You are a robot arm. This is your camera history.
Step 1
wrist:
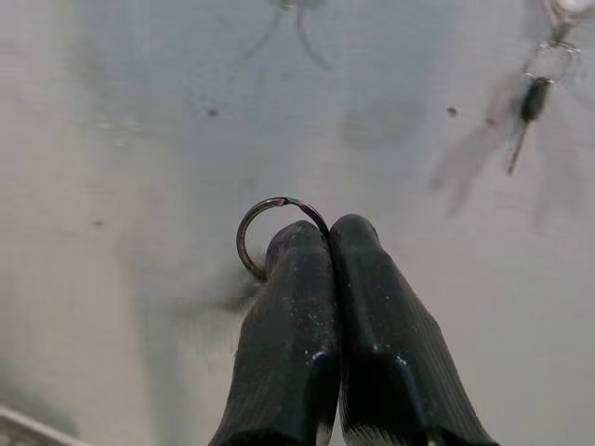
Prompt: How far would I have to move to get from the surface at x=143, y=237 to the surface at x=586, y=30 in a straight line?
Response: About 48.8 centimetres

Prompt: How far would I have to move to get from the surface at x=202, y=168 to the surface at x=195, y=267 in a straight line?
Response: About 13.4 centimetres

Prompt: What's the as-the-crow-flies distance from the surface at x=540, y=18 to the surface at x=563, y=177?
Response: About 12.4 centimetres

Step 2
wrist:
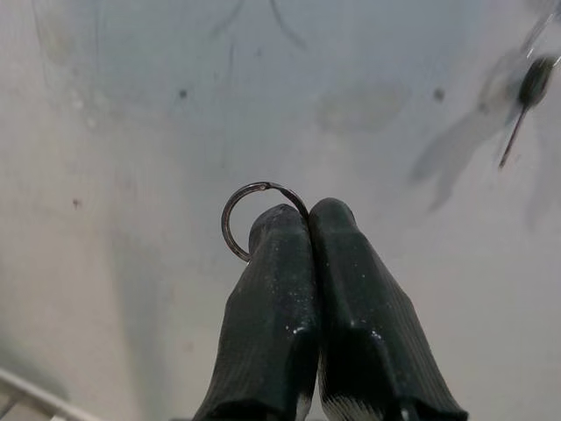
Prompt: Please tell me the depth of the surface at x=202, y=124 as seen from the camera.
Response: About 36.5 centimetres

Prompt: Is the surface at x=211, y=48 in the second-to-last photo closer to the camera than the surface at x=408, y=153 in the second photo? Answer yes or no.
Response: No

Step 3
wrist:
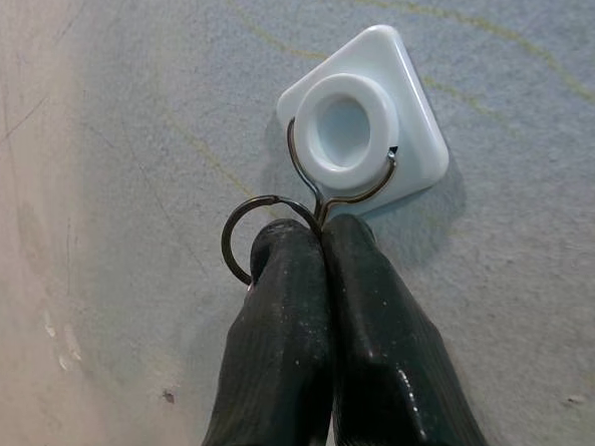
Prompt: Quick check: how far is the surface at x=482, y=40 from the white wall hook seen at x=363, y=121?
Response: About 3.1 centimetres

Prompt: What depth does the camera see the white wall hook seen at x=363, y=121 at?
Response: About 10.1 centimetres

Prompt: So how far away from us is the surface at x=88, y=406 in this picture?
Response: About 24.6 centimetres

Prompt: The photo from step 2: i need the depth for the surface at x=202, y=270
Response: About 45.2 centimetres

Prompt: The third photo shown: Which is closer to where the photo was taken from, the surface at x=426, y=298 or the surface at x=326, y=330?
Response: The surface at x=326, y=330

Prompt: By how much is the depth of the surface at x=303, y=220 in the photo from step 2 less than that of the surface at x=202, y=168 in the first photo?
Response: 32.8 centimetres

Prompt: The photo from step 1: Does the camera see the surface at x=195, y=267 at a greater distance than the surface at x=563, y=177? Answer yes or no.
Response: Yes

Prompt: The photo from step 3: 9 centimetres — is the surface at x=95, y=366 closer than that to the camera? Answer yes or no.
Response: No

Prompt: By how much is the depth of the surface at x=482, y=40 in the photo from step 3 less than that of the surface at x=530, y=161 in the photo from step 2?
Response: 18.1 centimetres

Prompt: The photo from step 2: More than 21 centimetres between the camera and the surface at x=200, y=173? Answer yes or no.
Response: Yes

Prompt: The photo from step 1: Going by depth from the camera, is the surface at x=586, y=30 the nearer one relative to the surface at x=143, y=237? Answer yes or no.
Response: Yes

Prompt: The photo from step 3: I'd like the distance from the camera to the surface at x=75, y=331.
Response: About 23.7 centimetres

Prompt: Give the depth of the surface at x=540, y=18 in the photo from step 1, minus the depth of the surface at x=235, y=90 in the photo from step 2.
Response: -6.8 centimetres

